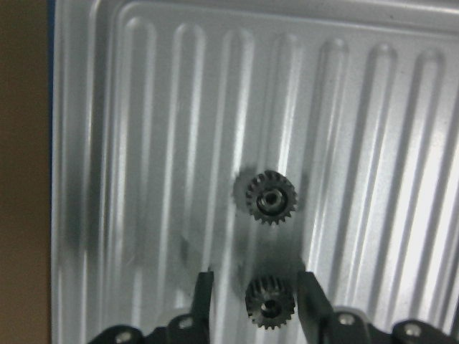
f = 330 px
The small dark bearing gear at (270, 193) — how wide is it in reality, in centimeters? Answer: 2.1 centimeters
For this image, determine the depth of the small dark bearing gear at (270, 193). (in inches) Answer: 5.5 inches
